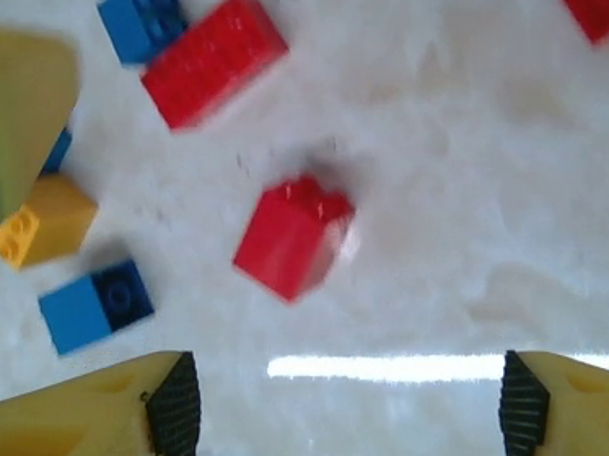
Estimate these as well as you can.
Q1. Where does the smallest blue brick at (142, 18) sit laterally compared with the fingertips (centimeters)?
A1. Left: 8.9 cm.

Q2. Quick check: fingertips to the smallest blue brick at (142, 18), along the approach axis, how far (centimeters)?
A2. Approx. 20.6 cm.

